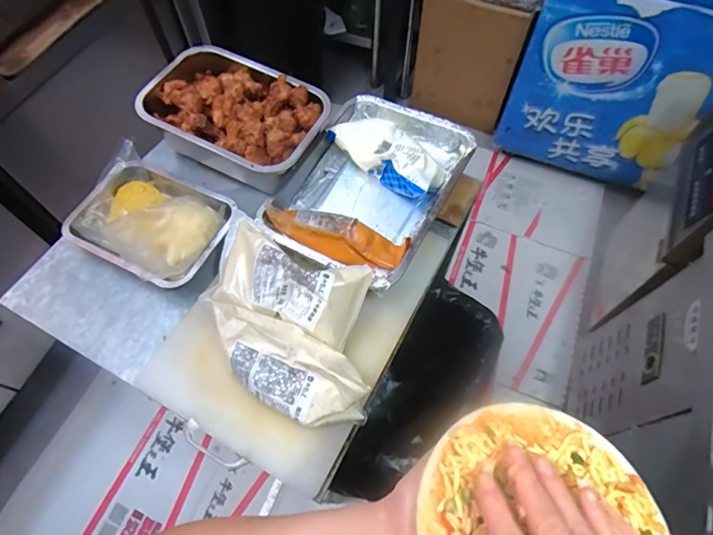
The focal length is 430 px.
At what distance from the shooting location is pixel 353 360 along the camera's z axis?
620 mm

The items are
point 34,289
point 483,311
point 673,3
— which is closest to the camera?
point 34,289

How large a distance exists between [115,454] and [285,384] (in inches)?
41.06

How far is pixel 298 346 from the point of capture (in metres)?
0.57

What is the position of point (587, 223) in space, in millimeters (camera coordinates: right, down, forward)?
(842, -162, 1568)

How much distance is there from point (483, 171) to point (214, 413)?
1381mm

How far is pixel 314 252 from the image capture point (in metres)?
0.65

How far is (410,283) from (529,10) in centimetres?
113.3

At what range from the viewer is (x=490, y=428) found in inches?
11.95

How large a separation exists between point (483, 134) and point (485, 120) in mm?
58

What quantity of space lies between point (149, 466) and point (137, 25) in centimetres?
119.5

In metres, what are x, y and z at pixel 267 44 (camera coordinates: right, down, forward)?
(-0.310, -0.780, 1.507)

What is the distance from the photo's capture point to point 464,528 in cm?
27.6

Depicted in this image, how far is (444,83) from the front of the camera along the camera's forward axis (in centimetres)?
164.6

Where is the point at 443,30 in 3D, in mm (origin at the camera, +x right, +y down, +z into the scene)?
(300, -816, 1485)

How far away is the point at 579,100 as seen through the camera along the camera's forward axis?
134.3cm

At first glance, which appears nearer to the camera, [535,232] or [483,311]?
[483,311]

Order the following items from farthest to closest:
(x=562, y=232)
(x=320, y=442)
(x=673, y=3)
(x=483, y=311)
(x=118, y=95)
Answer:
1. (x=562, y=232)
2. (x=118, y=95)
3. (x=673, y=3)
4. (x=483, y=311)
5. (x=320, y=442)

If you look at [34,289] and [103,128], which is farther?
[103,128]

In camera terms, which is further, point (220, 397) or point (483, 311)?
point (483, 311)

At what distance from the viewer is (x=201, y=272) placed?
67.8 centimetres

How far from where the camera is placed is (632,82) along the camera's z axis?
1233 millimetres

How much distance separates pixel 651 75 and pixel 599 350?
2.545 ft
